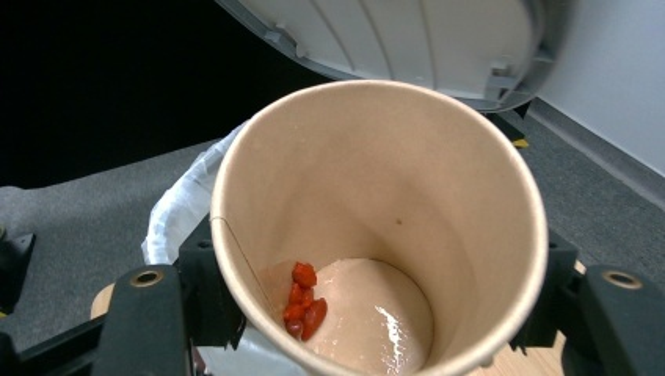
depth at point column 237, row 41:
1207 mm.
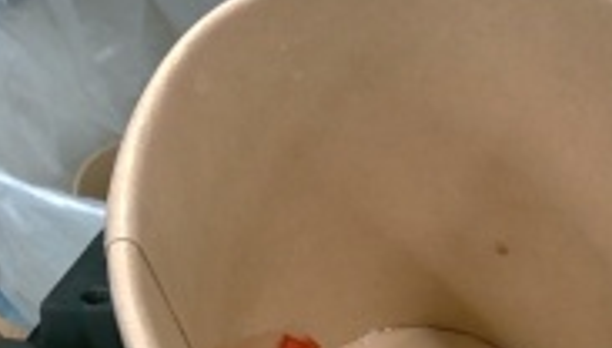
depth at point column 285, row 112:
103 mm.
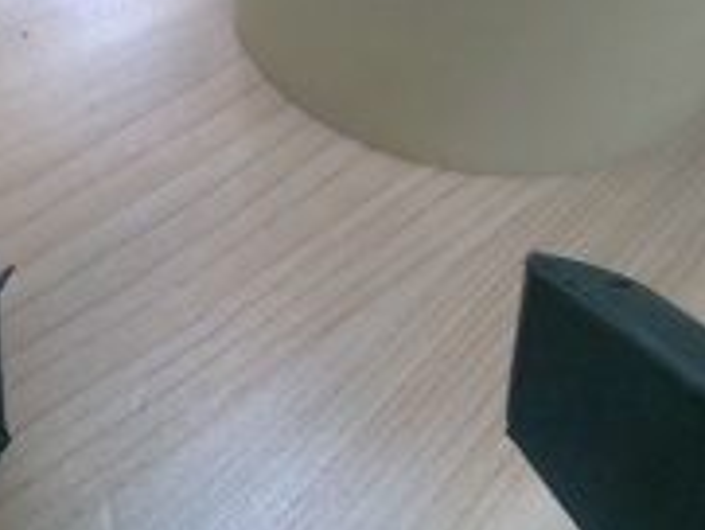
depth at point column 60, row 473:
153 mm.
